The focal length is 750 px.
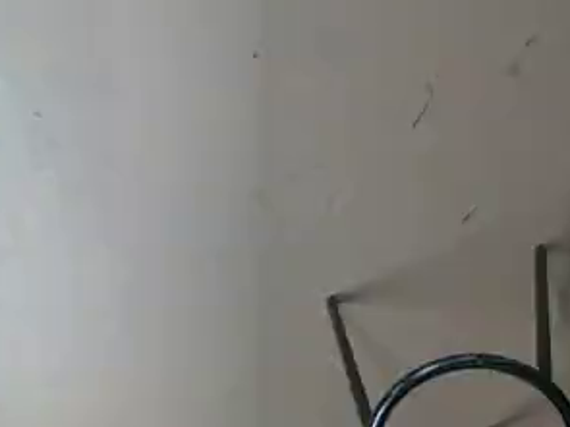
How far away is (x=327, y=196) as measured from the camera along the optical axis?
37.7cm

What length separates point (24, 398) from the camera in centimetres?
42.7

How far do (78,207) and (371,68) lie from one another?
0.166 m

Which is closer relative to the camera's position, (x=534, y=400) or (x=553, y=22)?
(x=553, y=22)

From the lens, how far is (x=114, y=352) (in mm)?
413

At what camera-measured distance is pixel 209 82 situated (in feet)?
1.222

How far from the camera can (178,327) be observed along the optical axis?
0.405 m

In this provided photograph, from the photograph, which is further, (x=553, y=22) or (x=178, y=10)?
(x=178, y=10)

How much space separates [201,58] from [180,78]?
0.047 feet

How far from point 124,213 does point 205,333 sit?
0.076 meters

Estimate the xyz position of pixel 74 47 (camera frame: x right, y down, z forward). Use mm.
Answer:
(-102, -81, 378)

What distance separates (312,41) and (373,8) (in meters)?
0.033

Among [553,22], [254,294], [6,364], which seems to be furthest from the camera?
[6,364]

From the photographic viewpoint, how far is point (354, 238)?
381 mm

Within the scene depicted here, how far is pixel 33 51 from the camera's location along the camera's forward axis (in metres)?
0.381

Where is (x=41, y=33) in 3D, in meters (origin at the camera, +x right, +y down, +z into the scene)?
(-0.118, -0.087, 0.378)

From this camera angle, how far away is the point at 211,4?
1.193 feet

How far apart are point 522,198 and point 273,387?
0.166m

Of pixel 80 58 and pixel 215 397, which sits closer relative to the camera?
pixel 80 58

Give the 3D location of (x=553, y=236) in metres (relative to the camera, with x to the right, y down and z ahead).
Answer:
(0.135, 0.012, 0.367)

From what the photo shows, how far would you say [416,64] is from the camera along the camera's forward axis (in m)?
0.357

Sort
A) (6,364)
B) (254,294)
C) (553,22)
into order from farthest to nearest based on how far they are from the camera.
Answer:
(6,364) > (254,294) > (553,22)

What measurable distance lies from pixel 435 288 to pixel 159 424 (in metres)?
0.172
